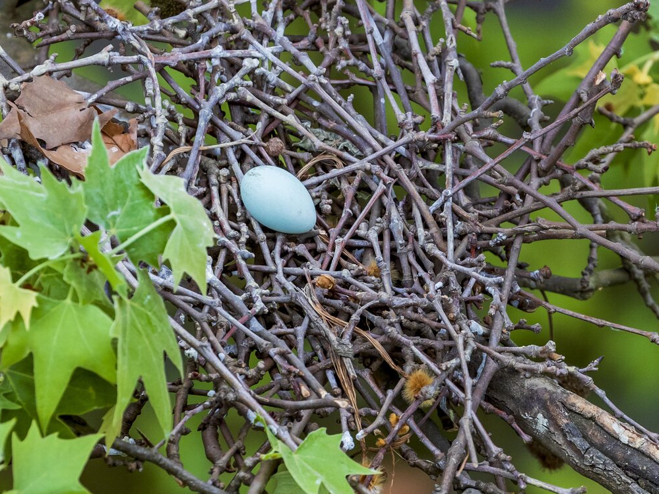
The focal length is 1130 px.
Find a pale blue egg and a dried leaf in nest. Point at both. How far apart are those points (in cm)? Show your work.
Pale blue egg: pixel (278, 200), depth ≈ 59.9 cm
Dried leaf in nest: pixel (62, 125), depth ≈ 59.4 cm
Difference across the image ≈ 11.9 cm
Depth difference = 59.9 − 59.4 = 0.5 cm
Distance = √(difference across the image² + depth difference²) = √(11.9² + 0.5²) = 11.9 cm
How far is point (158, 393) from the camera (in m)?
0.480
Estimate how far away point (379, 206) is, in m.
0.641
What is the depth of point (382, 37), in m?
0.701
